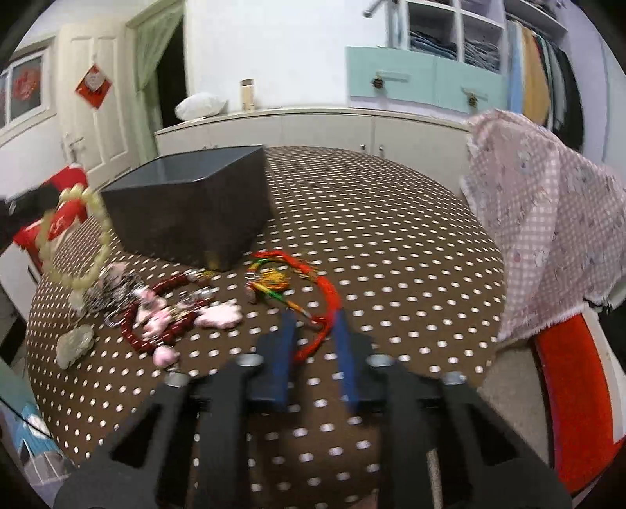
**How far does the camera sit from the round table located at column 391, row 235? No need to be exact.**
0.20 m

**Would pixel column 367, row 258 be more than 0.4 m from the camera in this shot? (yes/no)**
No

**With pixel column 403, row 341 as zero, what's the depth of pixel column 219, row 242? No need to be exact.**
0.03 m

